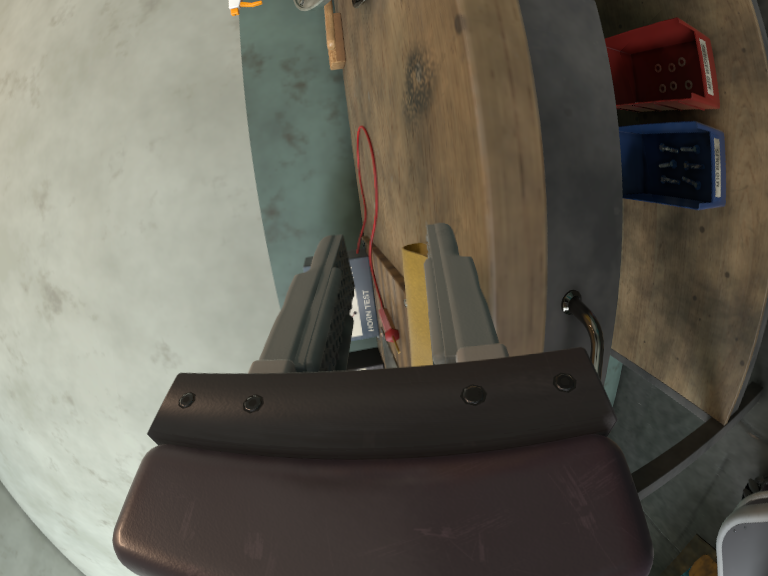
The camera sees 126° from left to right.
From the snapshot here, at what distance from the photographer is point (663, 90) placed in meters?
0.481

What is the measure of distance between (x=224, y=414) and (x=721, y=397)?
2.822 ft

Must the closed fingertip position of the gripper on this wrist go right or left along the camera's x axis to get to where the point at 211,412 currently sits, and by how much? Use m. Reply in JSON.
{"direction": "left", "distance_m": 0.038}

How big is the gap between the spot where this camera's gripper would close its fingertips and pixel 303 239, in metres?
0.636

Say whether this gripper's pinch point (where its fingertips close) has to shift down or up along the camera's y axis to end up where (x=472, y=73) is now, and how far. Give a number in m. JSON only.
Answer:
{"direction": "up", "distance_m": 0.087}

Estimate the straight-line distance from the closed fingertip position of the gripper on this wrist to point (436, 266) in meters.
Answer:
0.041

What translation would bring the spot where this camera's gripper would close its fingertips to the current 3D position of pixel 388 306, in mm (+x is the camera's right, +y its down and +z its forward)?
(4, 39, 325)

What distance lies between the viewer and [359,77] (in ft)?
1.486

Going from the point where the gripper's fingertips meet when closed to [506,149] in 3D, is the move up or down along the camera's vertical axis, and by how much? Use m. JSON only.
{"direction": "up", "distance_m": 0.053}

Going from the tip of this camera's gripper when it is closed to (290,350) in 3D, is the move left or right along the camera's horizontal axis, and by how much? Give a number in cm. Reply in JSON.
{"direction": "left", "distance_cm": 2.7}

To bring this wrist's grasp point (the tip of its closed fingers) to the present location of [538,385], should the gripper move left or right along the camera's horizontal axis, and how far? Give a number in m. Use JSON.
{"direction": "right", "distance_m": 0.026}

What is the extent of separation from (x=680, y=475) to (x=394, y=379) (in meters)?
1.341

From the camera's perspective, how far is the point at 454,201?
19.8cm

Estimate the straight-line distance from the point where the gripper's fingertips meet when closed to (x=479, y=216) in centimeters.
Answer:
5.3

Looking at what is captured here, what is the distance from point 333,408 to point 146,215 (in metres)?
0.837

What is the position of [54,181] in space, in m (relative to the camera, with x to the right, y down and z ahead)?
(-0.851, -0.275, 0.584)

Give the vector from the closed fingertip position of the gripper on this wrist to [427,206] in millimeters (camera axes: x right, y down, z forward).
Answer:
(30, -47, 101)

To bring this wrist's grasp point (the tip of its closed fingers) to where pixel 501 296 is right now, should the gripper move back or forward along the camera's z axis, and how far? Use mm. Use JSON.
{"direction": "forward", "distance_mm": 21}

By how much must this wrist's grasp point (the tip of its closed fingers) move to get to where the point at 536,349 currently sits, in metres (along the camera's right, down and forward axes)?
(0.087, 0.050, 0.035)

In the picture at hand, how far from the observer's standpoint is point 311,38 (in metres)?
0.625
